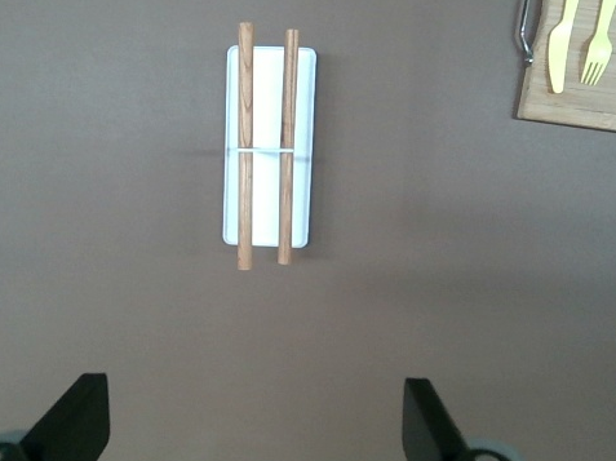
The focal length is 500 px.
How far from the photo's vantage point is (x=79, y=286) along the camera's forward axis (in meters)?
0.637

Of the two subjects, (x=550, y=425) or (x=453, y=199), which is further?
(x=550, y=425)

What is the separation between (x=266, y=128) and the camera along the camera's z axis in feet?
1.910

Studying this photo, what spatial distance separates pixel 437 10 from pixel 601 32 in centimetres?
18.8

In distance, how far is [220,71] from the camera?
59.5cm

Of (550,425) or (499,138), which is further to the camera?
(550,425)

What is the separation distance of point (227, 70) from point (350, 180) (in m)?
0.198

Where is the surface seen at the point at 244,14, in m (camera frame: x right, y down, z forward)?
(-0.076, -0.257, 0.584)

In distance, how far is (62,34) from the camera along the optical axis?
58.3cm

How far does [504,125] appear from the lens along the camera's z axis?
0.613 metres

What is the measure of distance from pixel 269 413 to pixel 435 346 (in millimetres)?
237

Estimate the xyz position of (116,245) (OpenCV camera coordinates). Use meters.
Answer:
(-0.245, 0.020, 0.630)

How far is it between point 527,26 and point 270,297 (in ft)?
1.483

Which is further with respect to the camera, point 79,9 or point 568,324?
point 568,324

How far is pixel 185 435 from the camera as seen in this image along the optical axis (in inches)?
26.59

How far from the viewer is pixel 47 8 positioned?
0.578m

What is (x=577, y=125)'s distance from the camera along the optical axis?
0.608m

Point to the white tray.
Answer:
(270, 146)
